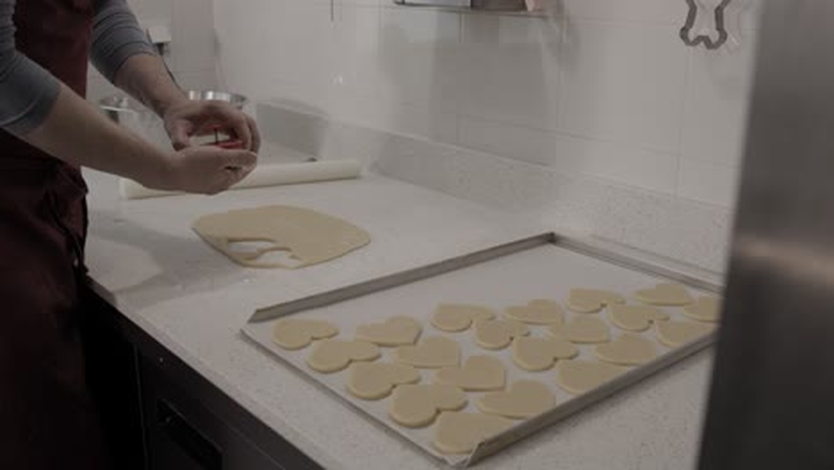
* **line length the heart-shaped cookie dough @ [466, 431] to the wooden rolling pin @ [264, 177] (inches):** 39.0
* **depth of the heart-shaped cookie dough @ [466, 431] (inches):** 55.4
* **farther from lens, the dough scrap @ [280, 235] or the wooden rolling pin:** wooden rolling pin
